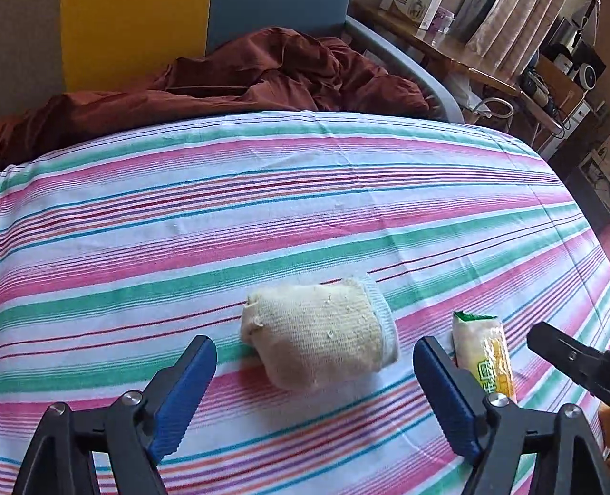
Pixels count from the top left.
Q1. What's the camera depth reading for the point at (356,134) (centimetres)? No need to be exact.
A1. Relative to the camera, the point at (356,134) sits at a depth of 29 cm.

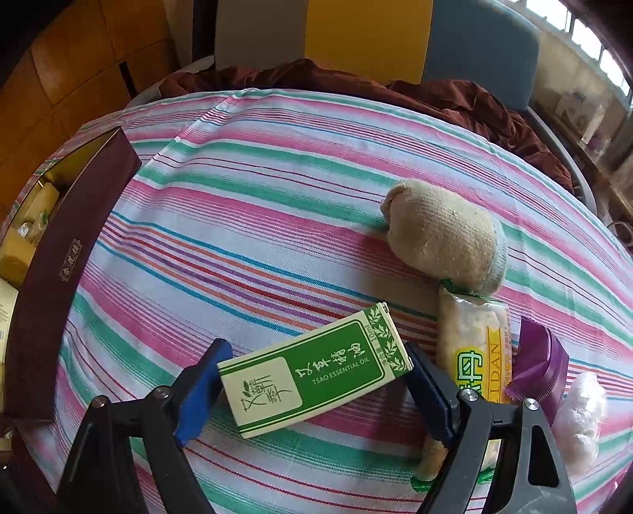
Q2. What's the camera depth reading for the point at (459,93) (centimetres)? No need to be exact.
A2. Relative to the camera, the point at (459,93) sits at a depth of 29 cm.

